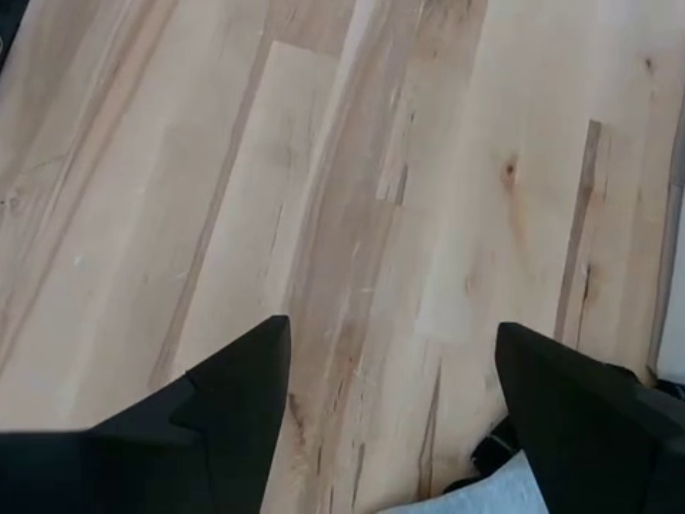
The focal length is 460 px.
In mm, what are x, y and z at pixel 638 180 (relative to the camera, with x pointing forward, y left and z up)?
(318, -209, 54)

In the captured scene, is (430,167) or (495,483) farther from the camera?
(430,167)

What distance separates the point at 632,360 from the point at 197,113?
32.1 centimetres

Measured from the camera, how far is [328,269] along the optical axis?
0.279 m

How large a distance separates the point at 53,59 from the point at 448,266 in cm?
26.8

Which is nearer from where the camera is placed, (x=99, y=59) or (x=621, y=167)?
(x=99, y=59)

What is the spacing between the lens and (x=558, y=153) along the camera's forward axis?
1.026 feet

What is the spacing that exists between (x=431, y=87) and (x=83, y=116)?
0.709 ft

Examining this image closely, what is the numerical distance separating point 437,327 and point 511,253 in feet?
0.231

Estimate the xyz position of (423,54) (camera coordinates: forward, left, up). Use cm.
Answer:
(30.9, -5.4, 13.6)

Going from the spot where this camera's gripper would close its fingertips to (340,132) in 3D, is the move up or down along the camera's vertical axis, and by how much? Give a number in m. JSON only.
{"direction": "up", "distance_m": 0.098}

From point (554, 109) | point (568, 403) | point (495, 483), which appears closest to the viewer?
point (568, 403)

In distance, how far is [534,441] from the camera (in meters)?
0.088

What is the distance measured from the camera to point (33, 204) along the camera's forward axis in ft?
0.858

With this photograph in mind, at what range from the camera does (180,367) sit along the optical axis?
260 mm

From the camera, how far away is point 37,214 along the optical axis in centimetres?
26.1

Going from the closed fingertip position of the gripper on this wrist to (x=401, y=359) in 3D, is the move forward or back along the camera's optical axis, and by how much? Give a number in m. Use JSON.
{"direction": "forward", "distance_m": 0.169}

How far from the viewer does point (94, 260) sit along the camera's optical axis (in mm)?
262

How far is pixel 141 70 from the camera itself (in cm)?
28.1

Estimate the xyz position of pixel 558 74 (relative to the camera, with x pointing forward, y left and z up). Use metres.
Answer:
(0.322, -0.153, 0.129)

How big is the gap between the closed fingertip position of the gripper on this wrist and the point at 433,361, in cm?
18.2

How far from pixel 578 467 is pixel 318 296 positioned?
0.209 m

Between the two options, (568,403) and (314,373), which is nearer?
(568,403)

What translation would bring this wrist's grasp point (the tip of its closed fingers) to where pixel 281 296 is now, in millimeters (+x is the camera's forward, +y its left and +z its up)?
(164, 49, -4)

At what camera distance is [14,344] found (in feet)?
0.820

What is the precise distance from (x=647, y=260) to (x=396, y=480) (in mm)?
224

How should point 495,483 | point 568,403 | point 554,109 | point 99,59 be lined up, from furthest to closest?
point 554,109
point 99,59
point 495,483
point 568,403
